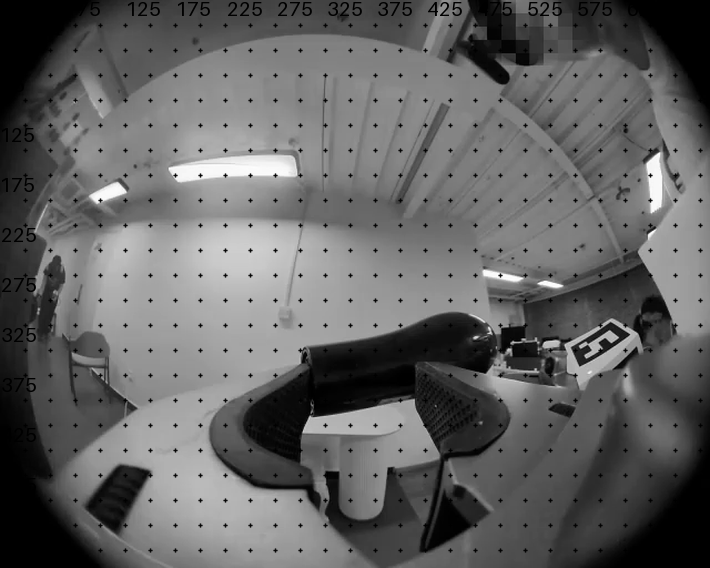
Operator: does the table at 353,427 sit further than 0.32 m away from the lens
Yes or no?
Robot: Yes
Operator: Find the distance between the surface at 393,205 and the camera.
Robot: Approximately 1.63 m
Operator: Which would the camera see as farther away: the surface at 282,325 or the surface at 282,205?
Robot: The surface at 282,205
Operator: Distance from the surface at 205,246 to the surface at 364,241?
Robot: Approximately 1.50 m
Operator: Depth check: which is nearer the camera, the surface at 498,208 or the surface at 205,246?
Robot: The surface at 205,246
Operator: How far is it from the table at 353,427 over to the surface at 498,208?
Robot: Approximately 2.36 m
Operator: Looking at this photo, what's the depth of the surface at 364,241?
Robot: Approximately 1.46 m
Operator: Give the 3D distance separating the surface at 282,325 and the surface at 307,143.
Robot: Approximately 1.44 m
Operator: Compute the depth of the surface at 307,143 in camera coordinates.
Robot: Approximately 1.07 m
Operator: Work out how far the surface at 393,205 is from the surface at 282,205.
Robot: Approximately 1.11 m
